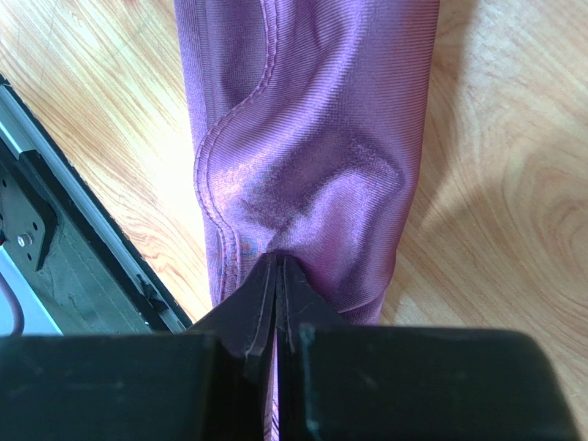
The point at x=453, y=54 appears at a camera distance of 0.102 meters.
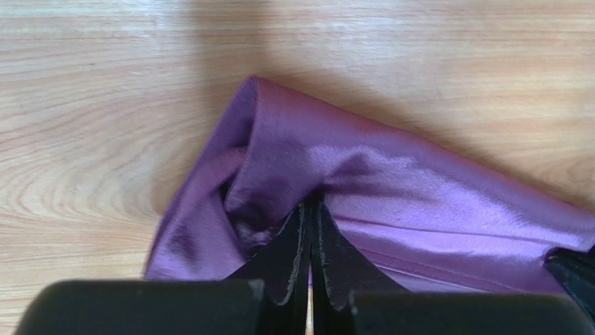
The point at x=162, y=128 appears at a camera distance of 0.129 meters.
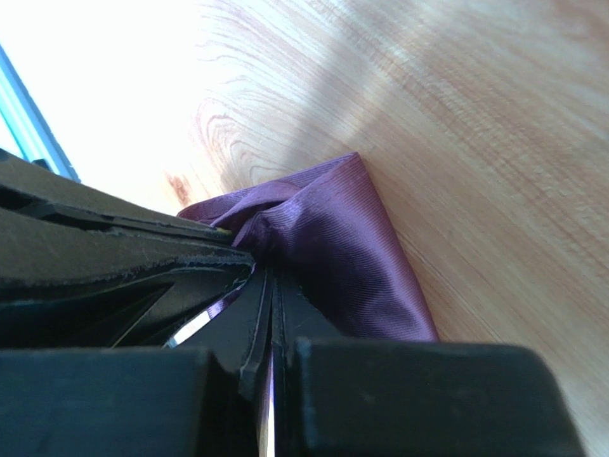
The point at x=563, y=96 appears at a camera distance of 0.081 meters.
